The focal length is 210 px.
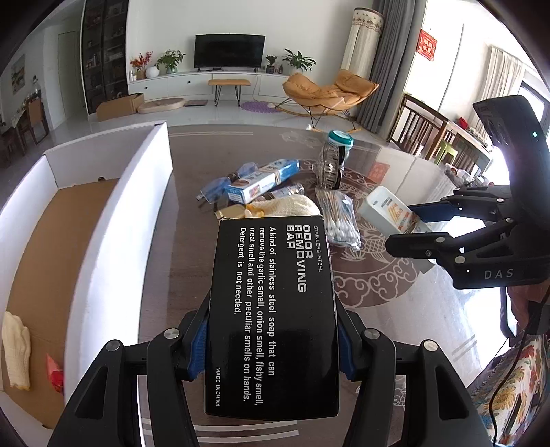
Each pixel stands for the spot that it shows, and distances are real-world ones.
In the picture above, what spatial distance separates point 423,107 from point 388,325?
8.147 feet

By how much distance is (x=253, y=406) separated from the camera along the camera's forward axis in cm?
6.7

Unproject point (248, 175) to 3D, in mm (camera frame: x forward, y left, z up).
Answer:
(330, 34, 101)

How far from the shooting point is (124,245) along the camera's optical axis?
173mm

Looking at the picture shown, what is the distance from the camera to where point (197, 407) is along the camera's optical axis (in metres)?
0.148

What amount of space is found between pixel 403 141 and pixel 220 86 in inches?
90.04

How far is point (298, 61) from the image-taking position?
2.006 metres

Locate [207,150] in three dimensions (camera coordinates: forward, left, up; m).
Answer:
(0.426, 0.138, 0.196)

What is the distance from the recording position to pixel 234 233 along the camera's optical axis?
0.368 ft

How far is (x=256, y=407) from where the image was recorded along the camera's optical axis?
67mm

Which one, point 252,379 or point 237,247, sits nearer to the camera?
point 252,379

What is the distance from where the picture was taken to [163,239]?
266mm

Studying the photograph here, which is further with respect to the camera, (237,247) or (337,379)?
(237,247)

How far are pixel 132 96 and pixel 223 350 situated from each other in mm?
2952

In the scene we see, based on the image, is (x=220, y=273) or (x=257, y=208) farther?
(x=257, y=208)

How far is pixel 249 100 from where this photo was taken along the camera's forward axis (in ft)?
7.519

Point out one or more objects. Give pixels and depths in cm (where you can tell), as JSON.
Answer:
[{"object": "red scrap", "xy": [55, 377]}, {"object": "cream glove", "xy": [15, 351]}, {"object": "small bottle", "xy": [285, 191], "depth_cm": 32.1}, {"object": "white cardboard container", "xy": [113, 241], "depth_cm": 15.0}]

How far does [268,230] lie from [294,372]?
0.233ft
